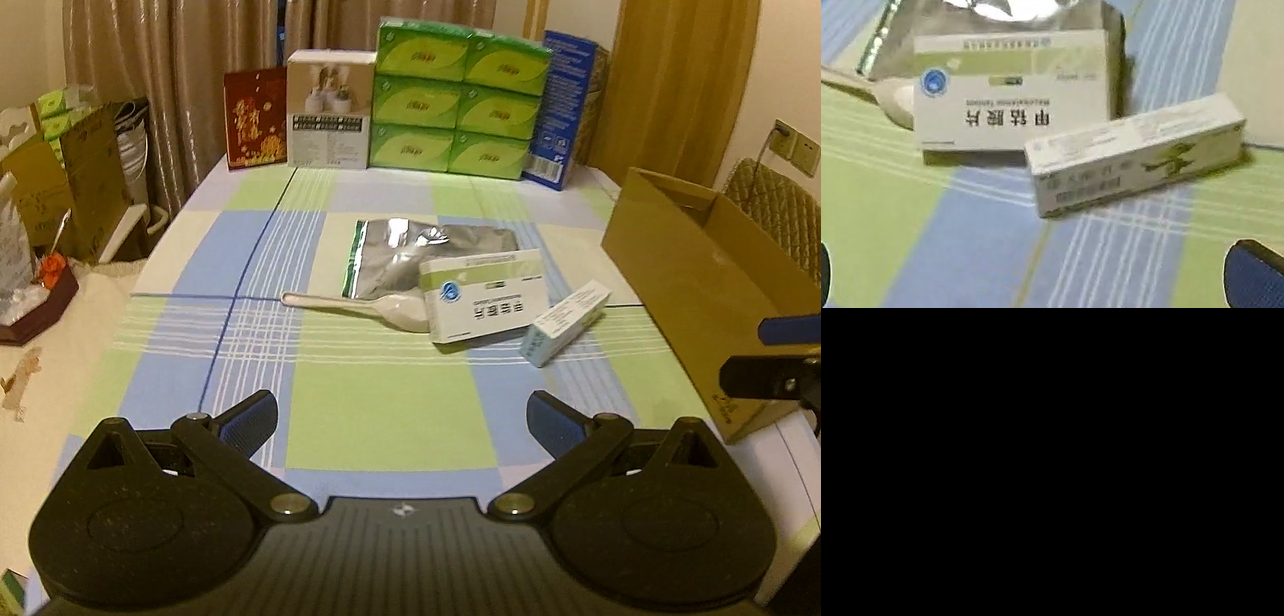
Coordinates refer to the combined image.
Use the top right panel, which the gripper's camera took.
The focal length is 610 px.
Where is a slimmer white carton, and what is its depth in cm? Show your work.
Pixel: (1135, 167)
Opposite edges: (1129, 115), (1146, 191)
Size in the image = sqrt((1146 - 1129)^2 + (191 - 115)^2) = 78 px
Real size: about 4.6 cm
Depth = focal length * real size / size in the image = 610 * 4.6 / 78 = 36.0 cm
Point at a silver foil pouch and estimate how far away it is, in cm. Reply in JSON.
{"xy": [997, 14], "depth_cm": 39.8}
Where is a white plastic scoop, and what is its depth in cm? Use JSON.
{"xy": [876, 90], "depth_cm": 42.3}
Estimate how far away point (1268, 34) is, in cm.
43.7
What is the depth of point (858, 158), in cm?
39.7
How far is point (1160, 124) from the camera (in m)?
0.337
